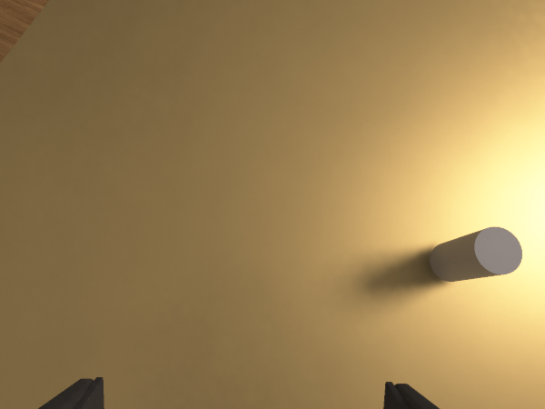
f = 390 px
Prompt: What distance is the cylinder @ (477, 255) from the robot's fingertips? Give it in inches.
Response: 8.0 inches

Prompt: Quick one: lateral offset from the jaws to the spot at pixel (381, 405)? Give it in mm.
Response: 95 millimetres right

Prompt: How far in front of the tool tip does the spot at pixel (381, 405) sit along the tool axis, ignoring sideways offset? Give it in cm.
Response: 16.0 centimetres

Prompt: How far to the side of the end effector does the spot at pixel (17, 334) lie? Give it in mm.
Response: 166 millimetres left

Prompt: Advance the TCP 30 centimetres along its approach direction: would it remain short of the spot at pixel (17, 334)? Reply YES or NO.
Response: NO

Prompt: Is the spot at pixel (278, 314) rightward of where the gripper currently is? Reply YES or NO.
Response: YES

